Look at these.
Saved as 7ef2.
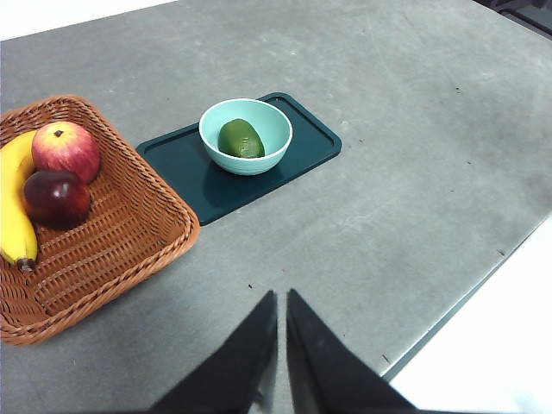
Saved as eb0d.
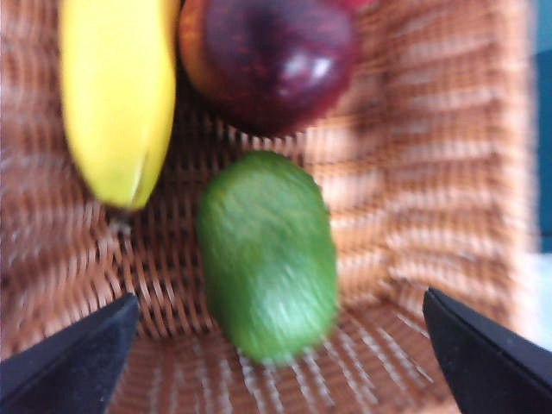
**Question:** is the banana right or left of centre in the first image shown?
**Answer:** left

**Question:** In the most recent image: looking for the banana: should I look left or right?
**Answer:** left

